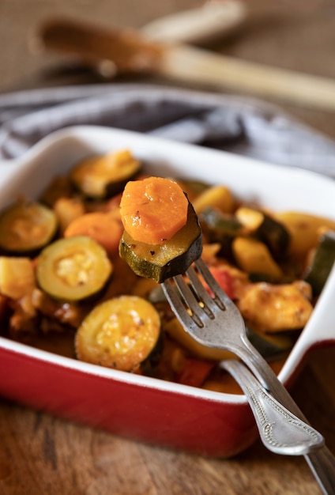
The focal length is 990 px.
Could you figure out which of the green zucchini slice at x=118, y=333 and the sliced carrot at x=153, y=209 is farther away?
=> green zucchini slice
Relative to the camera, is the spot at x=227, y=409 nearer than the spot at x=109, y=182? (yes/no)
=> Yes.
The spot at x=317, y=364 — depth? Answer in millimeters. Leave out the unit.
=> 549
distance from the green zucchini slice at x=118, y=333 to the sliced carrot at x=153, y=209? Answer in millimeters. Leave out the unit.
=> 98
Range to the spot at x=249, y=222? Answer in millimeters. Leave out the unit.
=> 561
